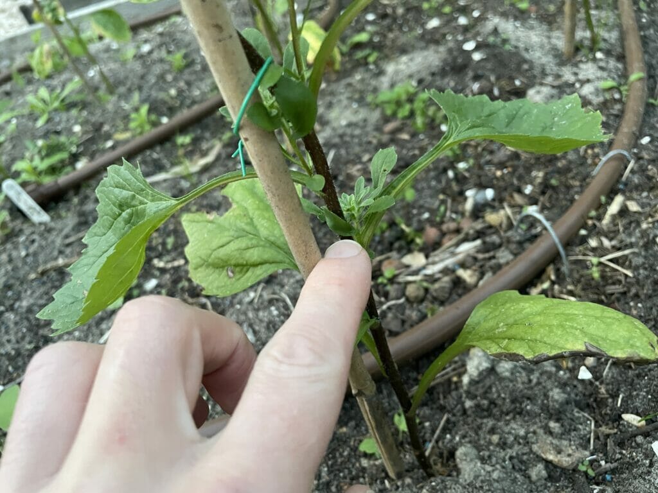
Distance from camera: which is greater, the green leaf at [115, 244] or the wire tie around stake at [243, 112]? -> the green leaf
distance from the dark green stem at [370, 309] to the wire tie around stake at [243, 112]? -> 8.7 centimetres
Give the depth of the dark green stem at [370, 309] relative to the camera. -> 26.5 centimetres
From the camera, how far is pixel [307, 350]? -> 20.7 centimetres
So how far away from us is the small weed at [408, 106] in this picture? -> 52.9 centimetres
Is the brown drip irrigation hose at [126, 151] more in the foreground than pixel [86, 355]? -> no
I'm trying to tell which is farther from the camera, pixel [614, 65] or pixel [72, 377]. -> pixel [614, 65]
